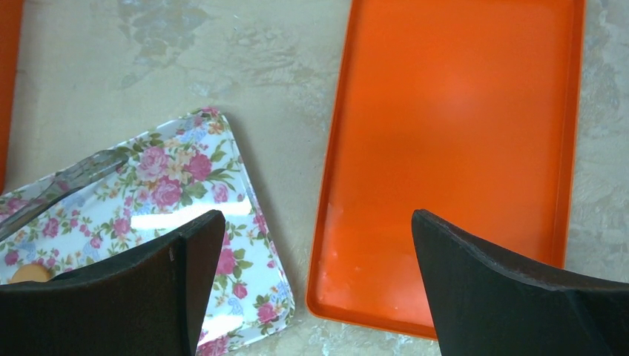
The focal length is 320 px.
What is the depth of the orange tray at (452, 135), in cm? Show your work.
Real span ≈ 20.5 cm
Edges: (327, 151), (572, 175)
Span in the image = √((572 − 327)² + (175 − 151)²) = 246 px
Distance = focal length × real span / span in the image = 320 × 20.5 / 246 = 26.7 cm
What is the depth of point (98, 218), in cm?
31.0
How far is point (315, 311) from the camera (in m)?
0.274
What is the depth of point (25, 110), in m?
0.336
